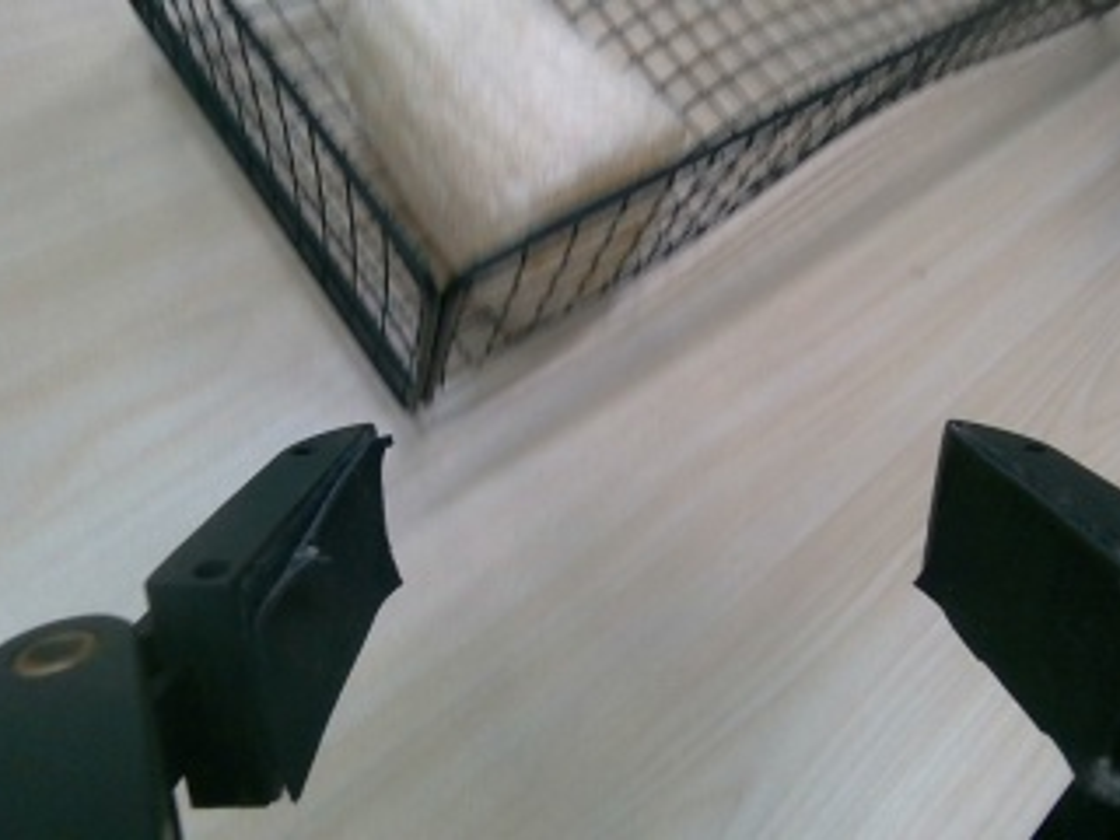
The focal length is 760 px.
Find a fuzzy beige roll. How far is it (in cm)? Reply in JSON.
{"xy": [516, 127], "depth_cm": 16.6}
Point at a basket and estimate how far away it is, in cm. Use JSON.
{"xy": [771, 71], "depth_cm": 28.1}
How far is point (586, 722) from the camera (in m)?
0.199
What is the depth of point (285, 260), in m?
0.211
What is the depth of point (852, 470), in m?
0.243
